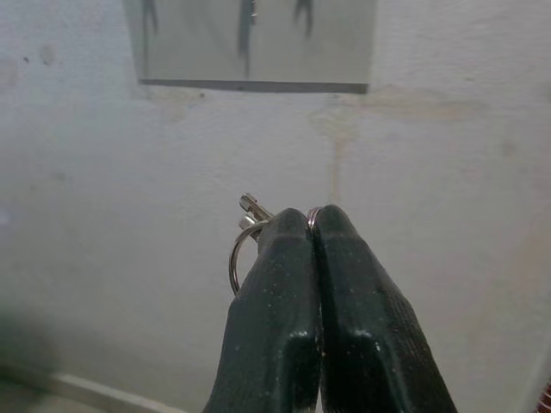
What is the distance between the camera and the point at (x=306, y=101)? 16.3 inches.
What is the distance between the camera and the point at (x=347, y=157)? 16.9 inches.
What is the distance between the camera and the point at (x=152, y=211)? 22.2 inches.
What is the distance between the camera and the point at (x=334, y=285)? 2.6 inches.
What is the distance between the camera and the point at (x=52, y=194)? 24.3 inches.
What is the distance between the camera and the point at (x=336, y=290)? 2.5 inches.
